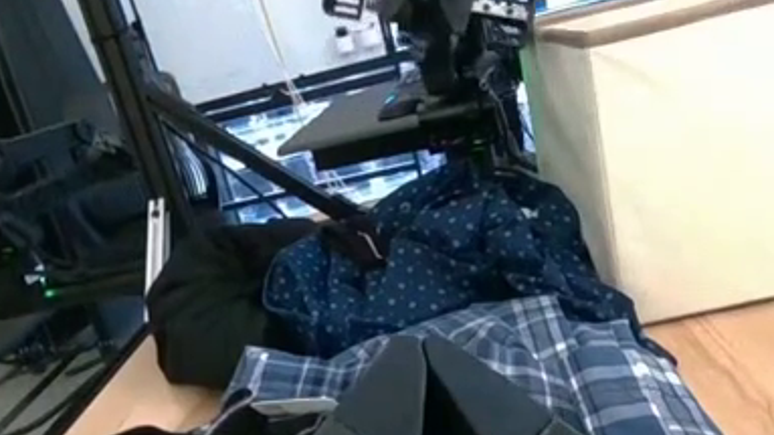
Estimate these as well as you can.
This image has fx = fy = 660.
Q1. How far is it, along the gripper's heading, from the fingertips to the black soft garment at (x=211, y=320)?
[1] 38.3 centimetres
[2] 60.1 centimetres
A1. 1

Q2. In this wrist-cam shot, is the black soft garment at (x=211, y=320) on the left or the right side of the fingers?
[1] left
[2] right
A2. 1

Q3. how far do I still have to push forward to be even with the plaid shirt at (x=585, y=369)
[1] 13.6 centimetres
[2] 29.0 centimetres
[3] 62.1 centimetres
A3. 1

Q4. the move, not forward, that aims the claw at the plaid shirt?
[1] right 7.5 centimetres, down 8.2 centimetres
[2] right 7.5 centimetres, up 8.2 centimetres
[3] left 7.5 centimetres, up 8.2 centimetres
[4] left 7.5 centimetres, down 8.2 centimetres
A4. 1

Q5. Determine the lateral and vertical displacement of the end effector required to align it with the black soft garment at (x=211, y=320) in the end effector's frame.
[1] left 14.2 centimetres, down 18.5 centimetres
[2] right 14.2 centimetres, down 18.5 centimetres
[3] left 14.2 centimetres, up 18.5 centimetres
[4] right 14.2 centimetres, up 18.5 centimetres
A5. 1

